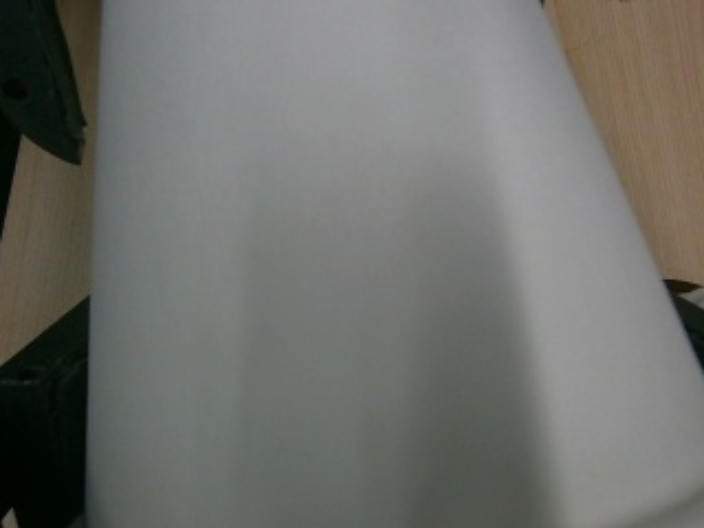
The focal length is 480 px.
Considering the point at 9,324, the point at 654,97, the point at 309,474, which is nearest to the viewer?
the point at 309,474

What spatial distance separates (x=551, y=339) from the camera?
0.195 feet

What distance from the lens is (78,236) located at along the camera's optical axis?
18.1 centimetres

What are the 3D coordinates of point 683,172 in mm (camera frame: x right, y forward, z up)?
(164, 242, 45)

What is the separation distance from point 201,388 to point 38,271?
6.10 inches

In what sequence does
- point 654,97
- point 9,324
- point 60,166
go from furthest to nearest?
point 654,97 → point 60,166 → point 9,324

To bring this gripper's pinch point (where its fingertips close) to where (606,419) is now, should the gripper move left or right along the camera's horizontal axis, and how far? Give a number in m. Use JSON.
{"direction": "right", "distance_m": 0.027}

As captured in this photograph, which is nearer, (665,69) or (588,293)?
(588,293)

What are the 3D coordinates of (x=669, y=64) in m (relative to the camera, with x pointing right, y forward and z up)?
(0.172, 0.264, 0.108)

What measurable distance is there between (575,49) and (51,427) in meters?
0.286

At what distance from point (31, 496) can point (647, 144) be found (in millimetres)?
280

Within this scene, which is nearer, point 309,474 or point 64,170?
point 309,474

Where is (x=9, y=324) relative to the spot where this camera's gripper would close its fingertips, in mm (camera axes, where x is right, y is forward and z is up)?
(-128, 54, -16)

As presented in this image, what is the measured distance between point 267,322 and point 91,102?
19.1cm

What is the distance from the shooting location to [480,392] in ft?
0.192

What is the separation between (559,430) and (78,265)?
17.8 cm

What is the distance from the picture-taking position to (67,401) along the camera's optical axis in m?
0.061

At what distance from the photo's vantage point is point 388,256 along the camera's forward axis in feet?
0.198

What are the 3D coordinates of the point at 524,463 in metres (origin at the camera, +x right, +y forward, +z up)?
(0.021, 0.058, -0.024)

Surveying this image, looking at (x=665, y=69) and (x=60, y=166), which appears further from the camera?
(x=665, y=69)

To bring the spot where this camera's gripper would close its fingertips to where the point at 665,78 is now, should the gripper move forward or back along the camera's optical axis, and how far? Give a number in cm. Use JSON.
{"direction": "forward", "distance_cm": 14.8}

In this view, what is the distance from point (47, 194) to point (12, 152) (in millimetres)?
165

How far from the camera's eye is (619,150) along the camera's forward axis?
24.0cm

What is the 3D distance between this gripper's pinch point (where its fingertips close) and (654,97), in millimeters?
230

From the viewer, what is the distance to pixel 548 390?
5.9cm

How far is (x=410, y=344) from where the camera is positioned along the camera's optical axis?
5.9 cm

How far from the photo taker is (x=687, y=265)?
0.226 m
